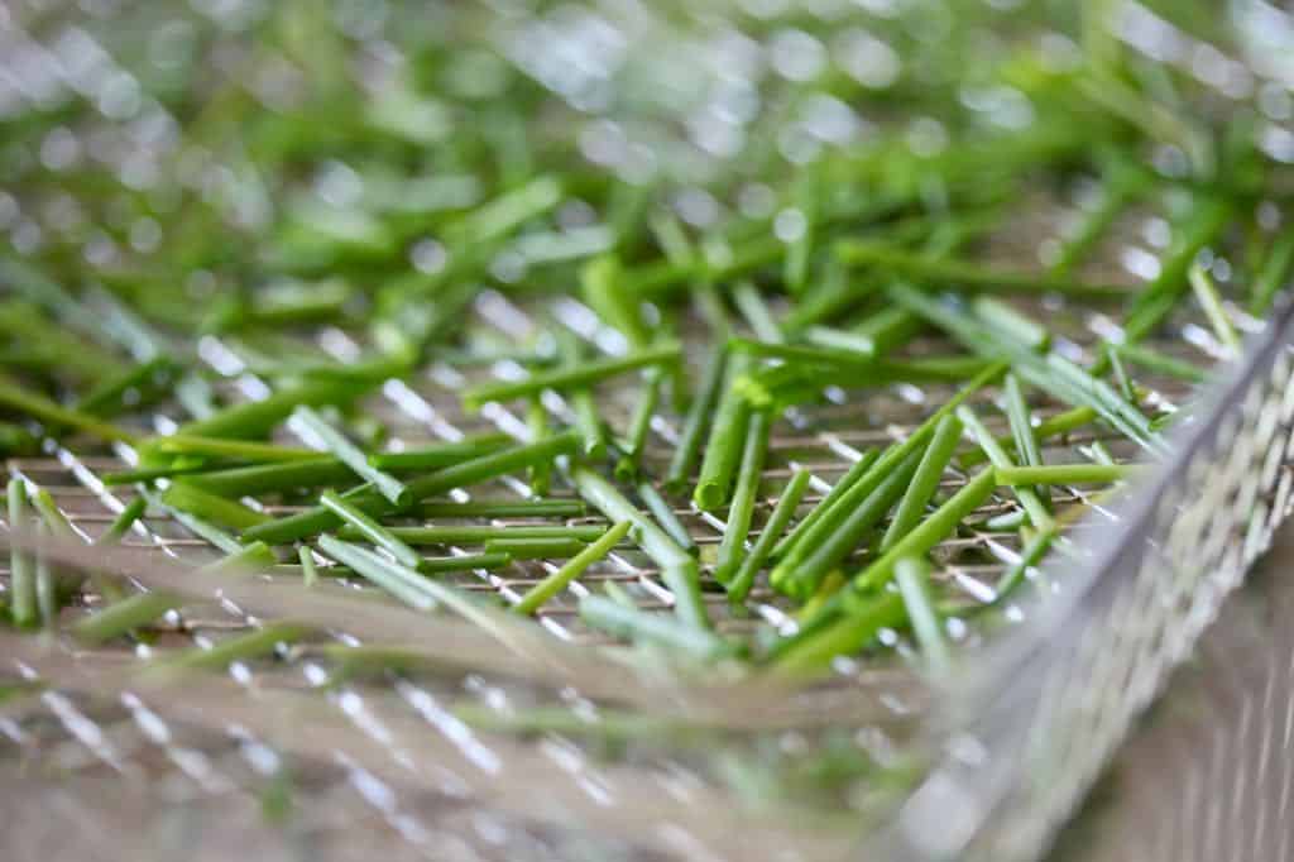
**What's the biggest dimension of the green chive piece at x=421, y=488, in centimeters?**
Roughly 4.0cm.

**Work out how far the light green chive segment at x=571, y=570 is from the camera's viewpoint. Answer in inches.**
Roughly 8.8in from the viewpoint.

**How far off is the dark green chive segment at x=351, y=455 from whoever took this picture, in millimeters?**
I'd estimate 244mm.

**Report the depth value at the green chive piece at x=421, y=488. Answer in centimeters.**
24.0cm.

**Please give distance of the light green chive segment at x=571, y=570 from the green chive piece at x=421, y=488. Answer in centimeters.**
2.6cm or so.

